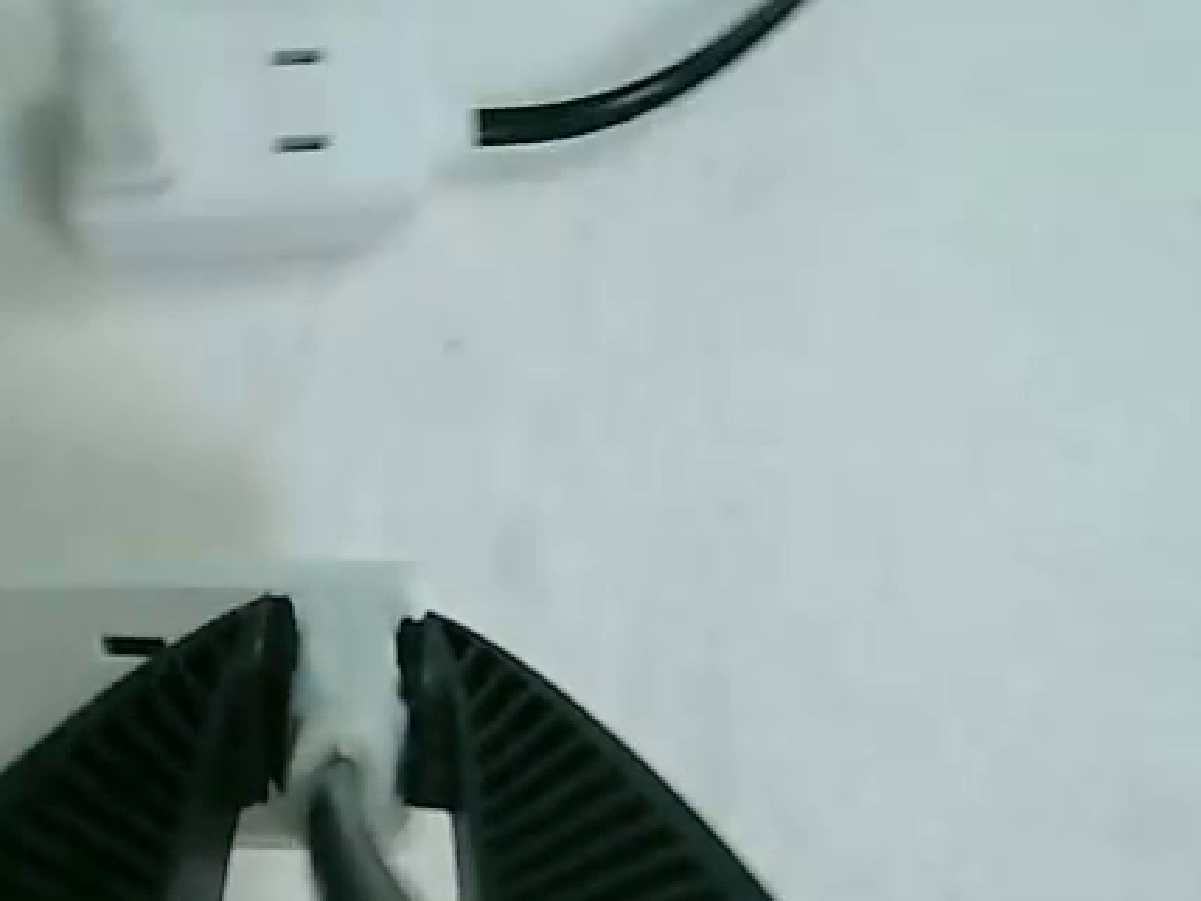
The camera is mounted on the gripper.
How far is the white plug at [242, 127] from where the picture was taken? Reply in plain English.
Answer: In camera coordinates, the white plug at [242, 127] has a depth of 15.9 centimetres.
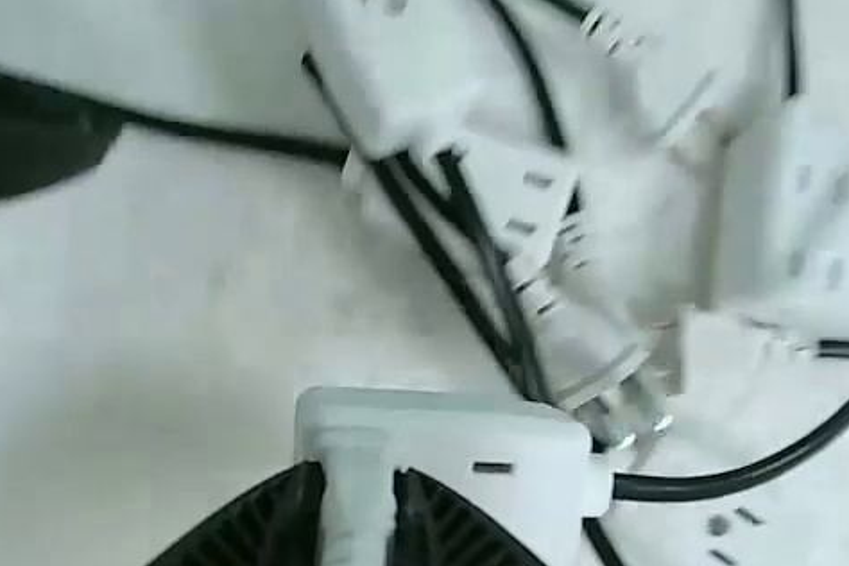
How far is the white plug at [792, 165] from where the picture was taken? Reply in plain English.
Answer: In camera coordinates, the white plug at [792, 165] has a depth of 19.1 centimetres.
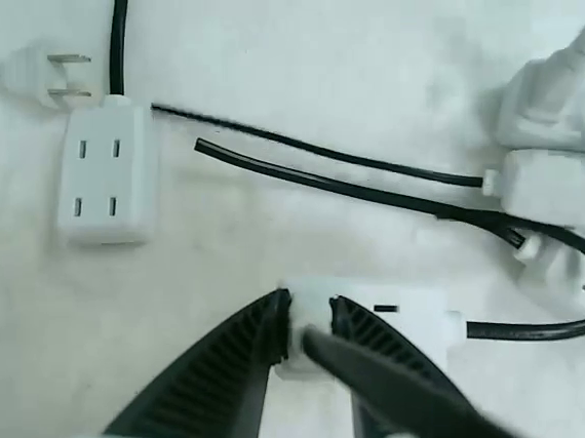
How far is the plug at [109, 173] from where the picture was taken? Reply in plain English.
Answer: In camera coordinates, the plug at [109, 173] has a depth of 15.8 centimetres.
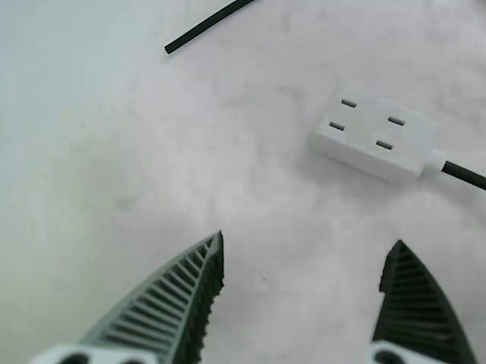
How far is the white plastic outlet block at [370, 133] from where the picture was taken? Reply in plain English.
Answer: In camera coordinates, the white plastic outlet block at [370, 133] has a depth of 15.8 centimetres.
